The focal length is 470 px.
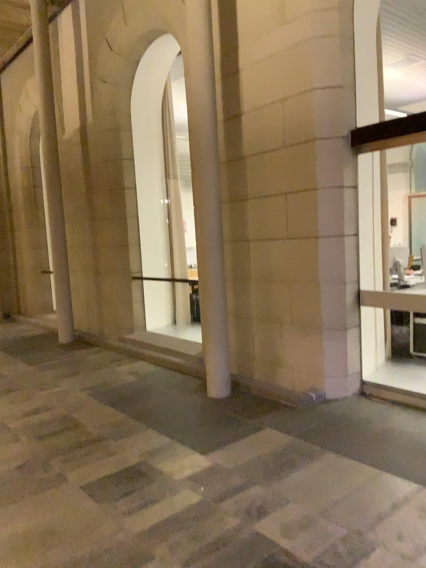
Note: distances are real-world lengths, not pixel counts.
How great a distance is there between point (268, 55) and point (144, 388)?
3.20m

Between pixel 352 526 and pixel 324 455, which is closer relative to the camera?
pixel 352 526

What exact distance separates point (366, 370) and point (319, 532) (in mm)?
2135

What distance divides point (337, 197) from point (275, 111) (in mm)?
939

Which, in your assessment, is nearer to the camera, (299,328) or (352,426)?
(352,426)

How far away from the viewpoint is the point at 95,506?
100 inches

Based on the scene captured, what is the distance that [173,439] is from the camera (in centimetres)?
334

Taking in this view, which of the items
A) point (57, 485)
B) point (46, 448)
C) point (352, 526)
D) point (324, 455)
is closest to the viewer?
point (352, 526)

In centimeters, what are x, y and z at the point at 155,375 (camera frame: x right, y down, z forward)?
(-59, 101, 490)

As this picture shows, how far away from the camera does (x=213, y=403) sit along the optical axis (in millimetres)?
3996

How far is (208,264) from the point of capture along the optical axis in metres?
4.11

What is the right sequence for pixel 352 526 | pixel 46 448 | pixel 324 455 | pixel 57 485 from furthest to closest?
pixel 46 448
pixel 324 455
pixel 57 485
pixel 352 526

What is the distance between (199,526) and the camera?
233 centimetres

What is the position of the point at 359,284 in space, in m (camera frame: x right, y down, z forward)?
(1.28, 0.05, 4.11)

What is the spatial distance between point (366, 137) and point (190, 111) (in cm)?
145

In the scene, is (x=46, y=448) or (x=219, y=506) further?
(x=46, y=448)

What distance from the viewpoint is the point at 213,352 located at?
412 cm

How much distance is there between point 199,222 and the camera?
4.11 meters

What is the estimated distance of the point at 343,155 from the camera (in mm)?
3855

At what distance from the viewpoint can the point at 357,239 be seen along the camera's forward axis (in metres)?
4.01

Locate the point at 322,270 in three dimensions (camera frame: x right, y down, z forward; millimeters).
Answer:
(900, -58, 3875)

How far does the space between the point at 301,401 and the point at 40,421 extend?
7.05 ft

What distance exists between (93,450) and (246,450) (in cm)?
105
